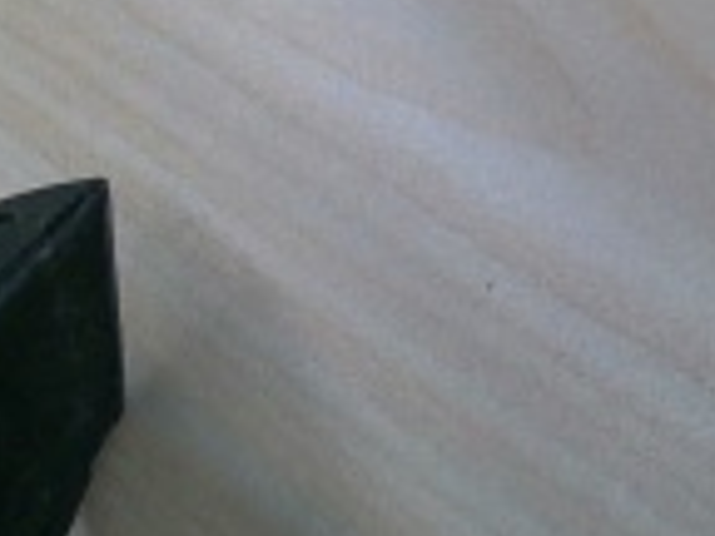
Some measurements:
Estimate the camera's range to pixel <345, 210>. A rough figure will do.

roughly 11 cm

So how far away from us is pixel <81, 76> in this picture? A rough figure will do.

roughly 12 cm

i need the depth for pixel <220, 518>
A rough figure will do.

roughly 10 cm

